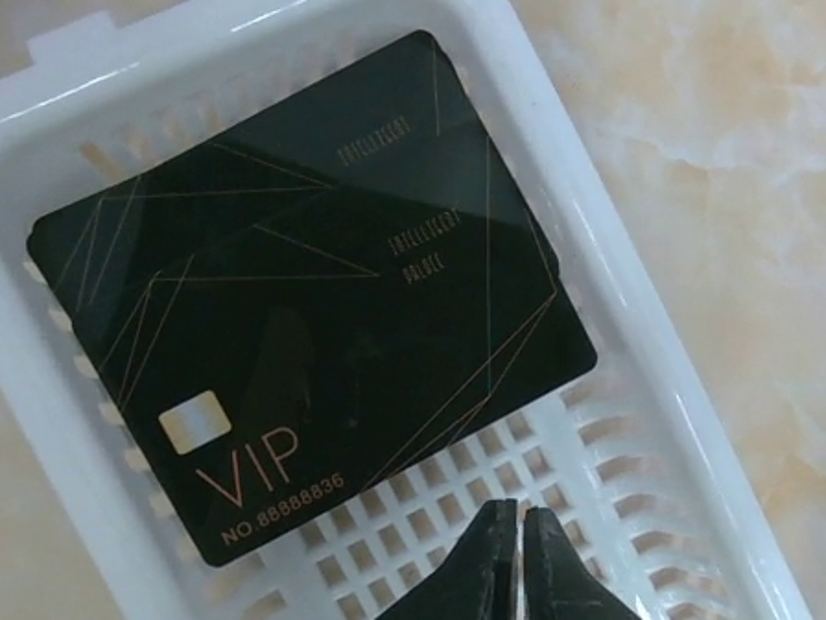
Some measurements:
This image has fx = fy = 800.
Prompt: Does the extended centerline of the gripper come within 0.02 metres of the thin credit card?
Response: no

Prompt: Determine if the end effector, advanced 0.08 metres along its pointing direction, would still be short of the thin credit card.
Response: no

